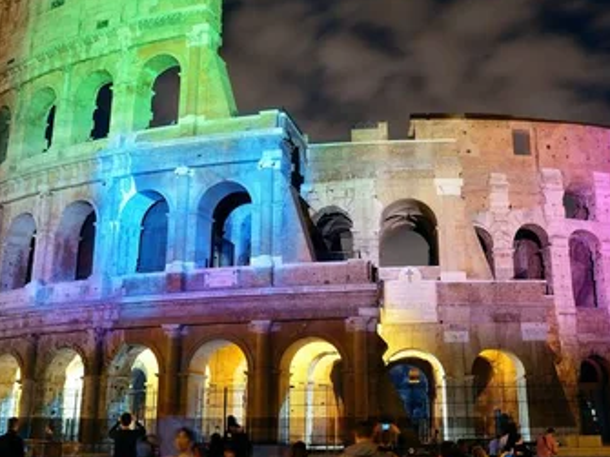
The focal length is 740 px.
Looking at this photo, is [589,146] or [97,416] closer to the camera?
[97,416]

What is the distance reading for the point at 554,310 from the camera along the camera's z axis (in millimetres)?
26827

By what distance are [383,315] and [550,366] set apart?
5.42 meters

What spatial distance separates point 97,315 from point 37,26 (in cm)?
1288

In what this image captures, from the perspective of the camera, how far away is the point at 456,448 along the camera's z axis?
6066 millimetres

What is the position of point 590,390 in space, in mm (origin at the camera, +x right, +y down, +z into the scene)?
(10766, 6092, 27774)

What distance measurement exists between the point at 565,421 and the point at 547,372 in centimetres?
153

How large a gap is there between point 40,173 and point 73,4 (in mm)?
7006

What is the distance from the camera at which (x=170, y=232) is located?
23.3 m

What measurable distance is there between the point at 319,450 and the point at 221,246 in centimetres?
902

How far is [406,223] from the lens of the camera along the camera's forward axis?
28.7 m

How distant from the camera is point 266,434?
20.2m

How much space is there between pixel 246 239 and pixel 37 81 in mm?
9927

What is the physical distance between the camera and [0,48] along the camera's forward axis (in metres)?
30.8

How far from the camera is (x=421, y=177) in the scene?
25481mm

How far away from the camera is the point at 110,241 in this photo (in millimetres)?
24043

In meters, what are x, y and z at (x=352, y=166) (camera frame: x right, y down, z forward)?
(1.70, -2.21, 26.28)

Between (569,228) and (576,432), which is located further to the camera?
(569,228)

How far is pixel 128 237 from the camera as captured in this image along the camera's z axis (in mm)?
24431

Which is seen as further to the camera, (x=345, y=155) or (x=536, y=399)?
(x=345, y=155)

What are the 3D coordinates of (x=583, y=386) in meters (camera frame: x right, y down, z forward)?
(10.14, 5.76, 26.86)
